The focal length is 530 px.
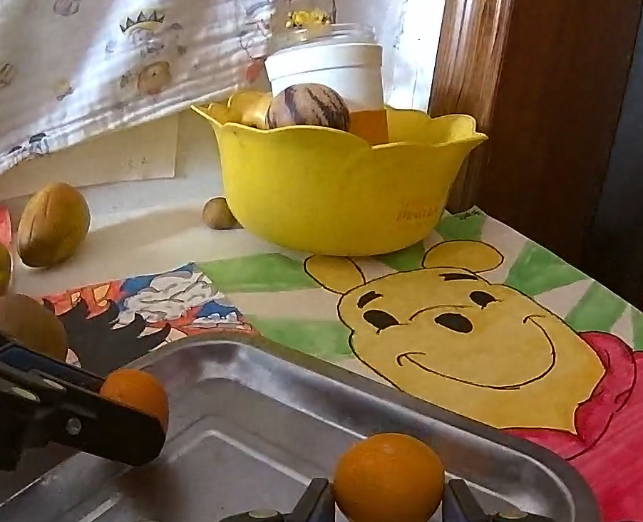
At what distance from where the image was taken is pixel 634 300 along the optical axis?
21.83 inches

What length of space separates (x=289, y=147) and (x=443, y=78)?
228mm

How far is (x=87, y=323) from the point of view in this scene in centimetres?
28.5

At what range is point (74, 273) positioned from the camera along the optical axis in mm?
347

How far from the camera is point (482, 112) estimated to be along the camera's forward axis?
0.448 m

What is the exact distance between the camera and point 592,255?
60.1 cm

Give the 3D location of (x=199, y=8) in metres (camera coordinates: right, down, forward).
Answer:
(-0.105, -0.213, 0.400)

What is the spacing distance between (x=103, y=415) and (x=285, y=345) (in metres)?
0.115

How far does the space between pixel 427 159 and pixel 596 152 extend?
336 millimetres

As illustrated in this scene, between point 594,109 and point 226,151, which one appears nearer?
point 226,151

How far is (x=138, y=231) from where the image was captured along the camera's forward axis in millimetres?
417

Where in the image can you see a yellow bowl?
(340, 195)

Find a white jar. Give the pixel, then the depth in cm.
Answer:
(326,67), 33.7 cm

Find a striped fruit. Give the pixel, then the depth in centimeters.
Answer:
(308, 110), 30.4 centimeters

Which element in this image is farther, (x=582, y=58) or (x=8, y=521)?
(x=582, y=58)

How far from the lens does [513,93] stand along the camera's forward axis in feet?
1.472

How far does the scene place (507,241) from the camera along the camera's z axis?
1.367 ft

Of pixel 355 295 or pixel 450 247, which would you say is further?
pixel 450 247

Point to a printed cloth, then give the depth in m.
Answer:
[26,17], 0.335 m

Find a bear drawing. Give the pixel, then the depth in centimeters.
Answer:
[454, 330], 30.8 centimeters

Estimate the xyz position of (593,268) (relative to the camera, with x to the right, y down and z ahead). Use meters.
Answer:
(0.335, -0.001, 0.601)

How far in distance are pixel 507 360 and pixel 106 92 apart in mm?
355
